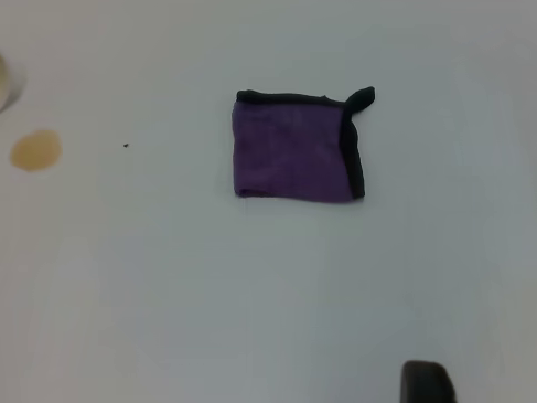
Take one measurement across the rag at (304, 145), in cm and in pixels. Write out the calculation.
True span ≈ 10.9 cm
Opposite edges: (234, 145), (357, 145)
Span in the image = 357 − 234 = 123 px
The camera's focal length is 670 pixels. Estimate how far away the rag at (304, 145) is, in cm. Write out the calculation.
Distance from the camera = focal length × true span / span in the image = 670 × 10.9 / 123 = 59.4 cm
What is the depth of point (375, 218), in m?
0.56
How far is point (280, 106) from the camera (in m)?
0.61
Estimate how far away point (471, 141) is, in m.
0.61
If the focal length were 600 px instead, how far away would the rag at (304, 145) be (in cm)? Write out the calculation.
Distance from the camera = focal length × true span / span in the image = 600 × 10.9 / 123 = 53.2 cm
